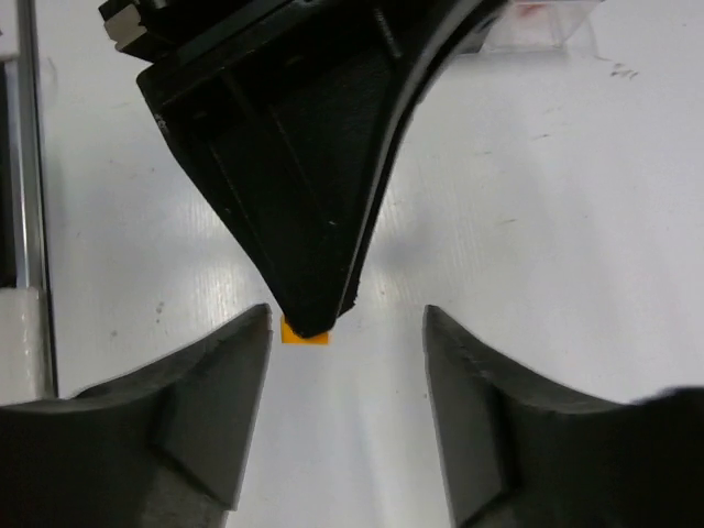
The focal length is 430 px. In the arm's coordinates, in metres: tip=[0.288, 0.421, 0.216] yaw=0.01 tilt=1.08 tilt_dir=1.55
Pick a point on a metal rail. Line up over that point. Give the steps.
Metal rail: at (28, 165)
Going straight down, the gripper lands at: (345, 315)
Offset right in the image ≈ -0.271 m
Offset up in the image ≈ 0.142 m
Image right, in the arm's axes = (cos(yaw), sin(yaw)) = (cos(0.01), sin(0.01)) = (1.000, 0.010)
Image up, in the arm's axes = (-sin(yaw), cos(yaw)) = (-0.010, 1.000)
Move = offset right × image right + offset up × image up = -0.271 × (1.000, 0.010) + 0.142 × (-0.010, 1.000) = (-0.272, 0.139) m
Goal = tip + move = (0.288, 0.421) + (-0.272, 0.139) = (0.016, 0.560) m
Distance to move = √((-0.272)² + 0.139²) = 0.305 m
Lined up before moving (within 0.02 m)? 0.305 ≥ 0.02, so no
